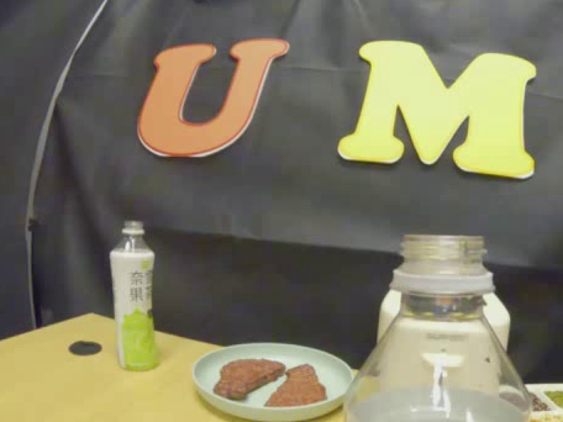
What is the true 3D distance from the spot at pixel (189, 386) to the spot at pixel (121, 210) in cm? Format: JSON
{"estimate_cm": 45.6}
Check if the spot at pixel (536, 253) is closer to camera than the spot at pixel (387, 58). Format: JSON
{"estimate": true}
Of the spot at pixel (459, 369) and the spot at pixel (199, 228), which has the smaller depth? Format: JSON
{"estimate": "spot at pixel (459, 369)"}
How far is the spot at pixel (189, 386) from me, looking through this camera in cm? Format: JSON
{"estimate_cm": 45.8}
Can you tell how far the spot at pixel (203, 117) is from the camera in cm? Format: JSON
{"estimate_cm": 76.8}
